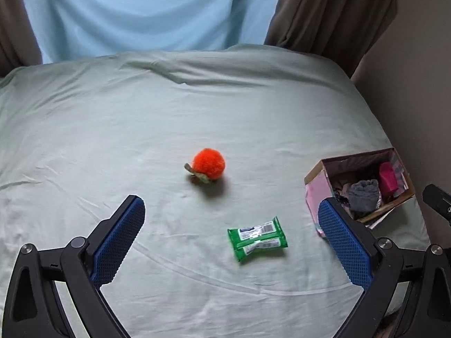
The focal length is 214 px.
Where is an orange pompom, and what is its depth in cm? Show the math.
Pixel: (208, 164)
Edges: (196, 177), (221, 153)
Span in pixels = sqrt((221 - 196)^2 + (177 - 153)^2) = 35 px
True span: about 7.5 cm
Distance = focal length * true span / span in pixels = 214 * 7.5 / 35 = 45.9 cm
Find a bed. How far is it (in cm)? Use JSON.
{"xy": [59, 134], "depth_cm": 46.8}
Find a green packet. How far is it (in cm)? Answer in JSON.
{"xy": [257, 238], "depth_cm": 40.3}
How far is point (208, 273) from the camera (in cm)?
36.9
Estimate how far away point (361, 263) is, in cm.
6.1
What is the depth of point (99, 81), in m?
0.604
